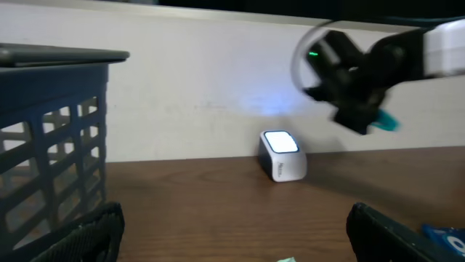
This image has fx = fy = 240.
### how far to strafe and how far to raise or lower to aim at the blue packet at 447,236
33 cm to the right; 23 cm down

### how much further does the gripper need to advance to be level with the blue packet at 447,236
18 cm

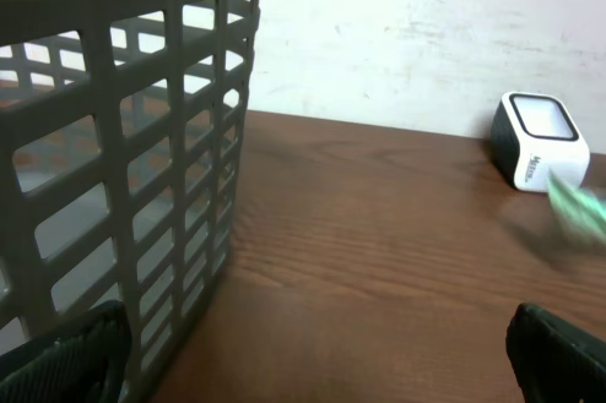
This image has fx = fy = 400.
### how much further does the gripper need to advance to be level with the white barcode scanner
36 cm

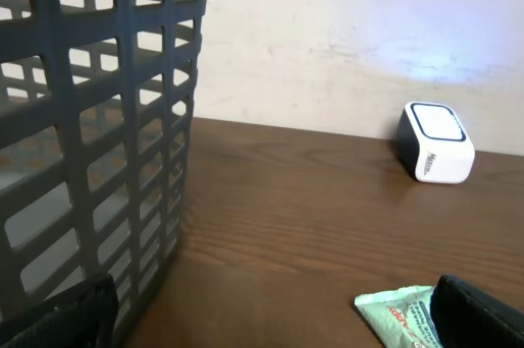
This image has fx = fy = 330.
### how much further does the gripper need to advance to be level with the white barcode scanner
37 cm

